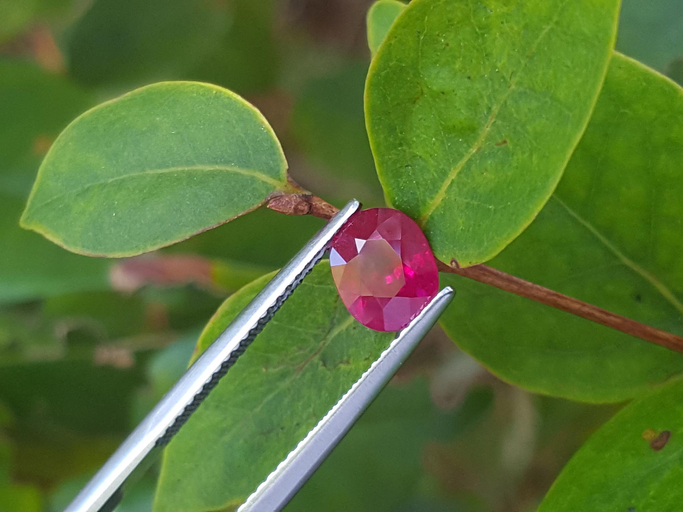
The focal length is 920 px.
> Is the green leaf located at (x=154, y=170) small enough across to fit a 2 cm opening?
Yes
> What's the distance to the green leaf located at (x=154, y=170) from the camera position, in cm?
6
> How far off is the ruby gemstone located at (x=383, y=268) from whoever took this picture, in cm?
5
